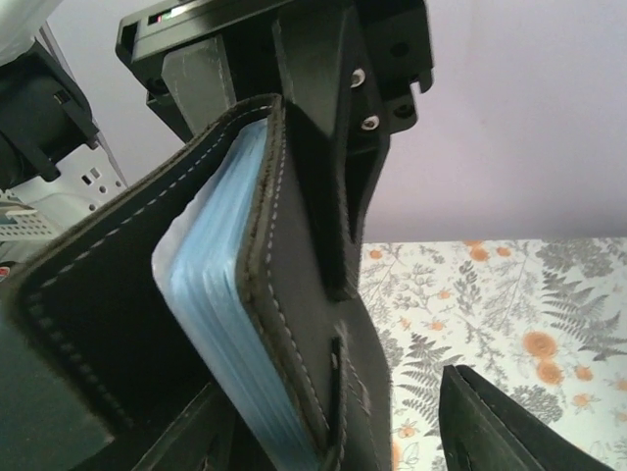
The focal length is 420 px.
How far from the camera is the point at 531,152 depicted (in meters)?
0.616

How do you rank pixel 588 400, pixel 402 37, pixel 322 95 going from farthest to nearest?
pixel 588 400 → pixel 402 37 → pixel 322 95

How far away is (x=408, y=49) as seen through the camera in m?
0.147

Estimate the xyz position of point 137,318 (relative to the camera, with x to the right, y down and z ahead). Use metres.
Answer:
(-0.028, 0.013, 0.069)

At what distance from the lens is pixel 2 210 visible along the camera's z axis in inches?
30.70

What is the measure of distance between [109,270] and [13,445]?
61.7 cm

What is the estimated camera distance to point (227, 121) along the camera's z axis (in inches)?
3.89

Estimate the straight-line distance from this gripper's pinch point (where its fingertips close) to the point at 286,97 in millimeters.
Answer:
74

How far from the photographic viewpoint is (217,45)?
0.399 feet

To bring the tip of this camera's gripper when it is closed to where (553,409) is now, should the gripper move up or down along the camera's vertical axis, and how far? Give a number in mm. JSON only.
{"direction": "down", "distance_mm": 164}

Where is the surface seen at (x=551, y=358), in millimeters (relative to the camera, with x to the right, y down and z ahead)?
(299, 155, 511)

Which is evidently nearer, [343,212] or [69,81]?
[343,212]

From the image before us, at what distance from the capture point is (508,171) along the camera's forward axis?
2.101ft

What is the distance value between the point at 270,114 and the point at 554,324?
1.883 ft

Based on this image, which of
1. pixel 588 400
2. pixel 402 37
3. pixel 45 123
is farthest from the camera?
pixel 588 400

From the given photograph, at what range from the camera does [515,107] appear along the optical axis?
574 millimetres

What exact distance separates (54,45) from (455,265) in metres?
0.658

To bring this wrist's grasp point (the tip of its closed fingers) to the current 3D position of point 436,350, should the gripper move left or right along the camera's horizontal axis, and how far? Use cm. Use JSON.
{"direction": "right", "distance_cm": 15.5}

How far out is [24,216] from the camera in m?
0.776

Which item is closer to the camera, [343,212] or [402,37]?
[343,212]

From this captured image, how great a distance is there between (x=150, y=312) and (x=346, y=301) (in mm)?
58

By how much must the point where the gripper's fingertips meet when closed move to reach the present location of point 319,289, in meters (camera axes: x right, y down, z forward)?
(-0.005, -0.022, 0.001)

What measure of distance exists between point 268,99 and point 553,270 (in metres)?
0.637

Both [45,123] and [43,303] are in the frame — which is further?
[45,123]

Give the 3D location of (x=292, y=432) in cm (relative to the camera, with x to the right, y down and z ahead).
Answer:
(-0.3, 3.2, 6.9)

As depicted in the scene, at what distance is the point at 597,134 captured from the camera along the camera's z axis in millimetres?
586

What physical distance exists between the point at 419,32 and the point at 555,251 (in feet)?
2.016
